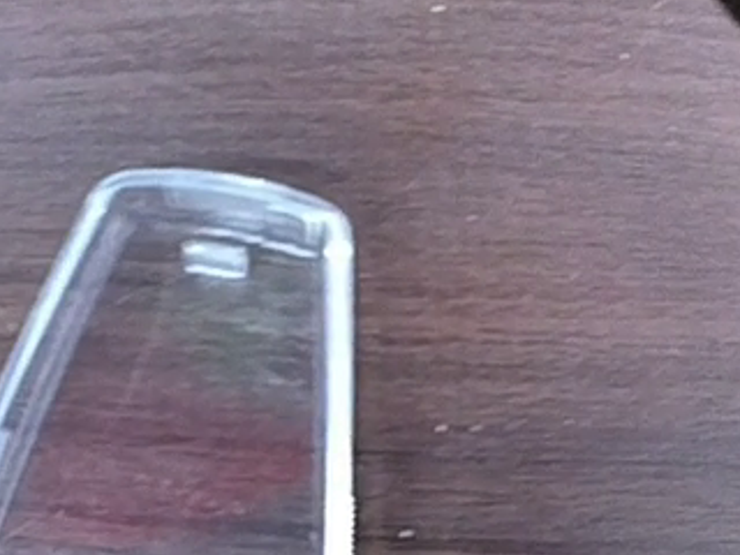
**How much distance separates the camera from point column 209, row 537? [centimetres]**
10.8

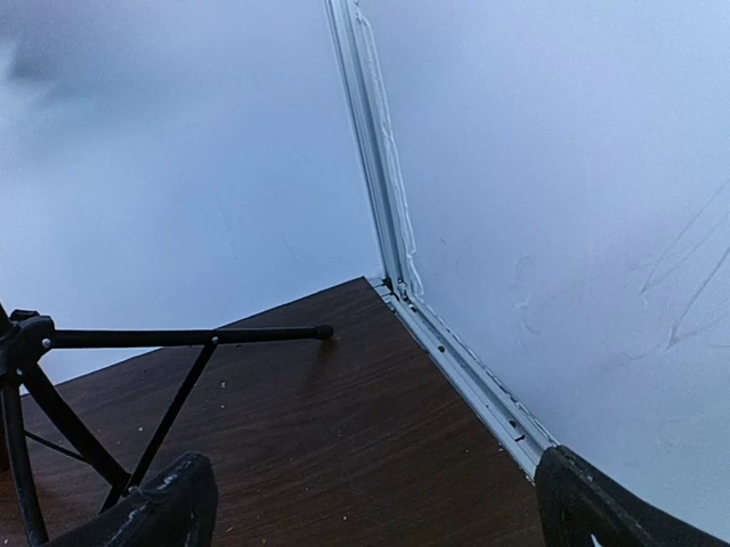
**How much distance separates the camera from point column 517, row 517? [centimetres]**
21.5

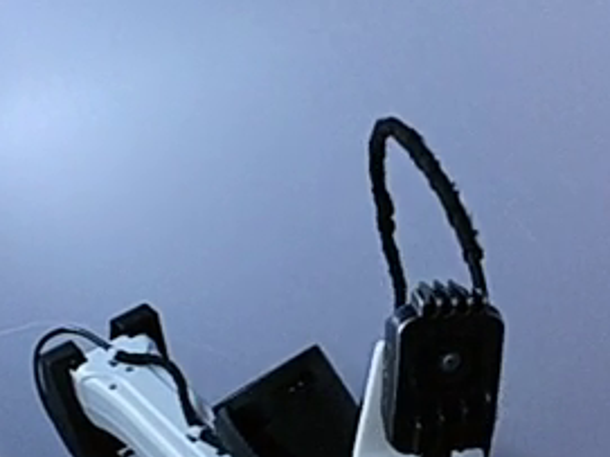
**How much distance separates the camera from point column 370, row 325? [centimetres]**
79.6

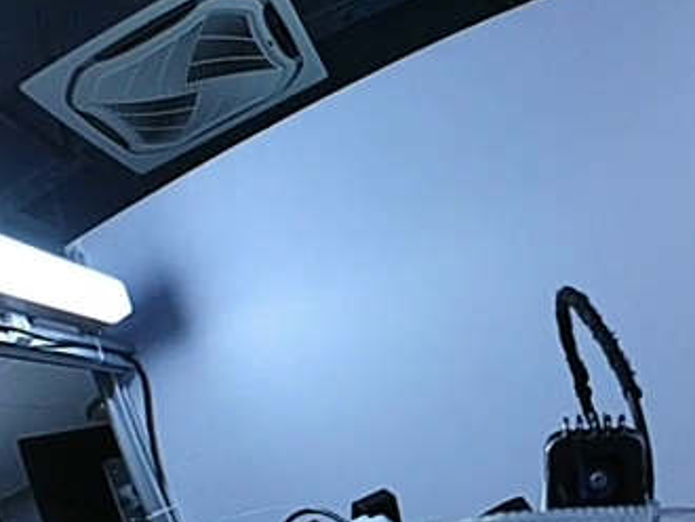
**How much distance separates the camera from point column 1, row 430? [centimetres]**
414.6

